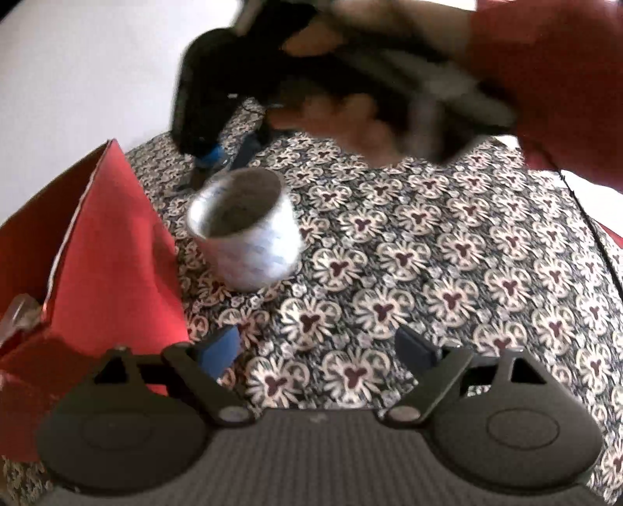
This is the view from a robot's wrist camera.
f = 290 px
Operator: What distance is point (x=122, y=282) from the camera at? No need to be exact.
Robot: about 0.13m
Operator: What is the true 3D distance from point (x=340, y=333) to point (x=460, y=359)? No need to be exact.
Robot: about 0.11m
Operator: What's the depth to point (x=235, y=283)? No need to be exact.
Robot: about 0.21m
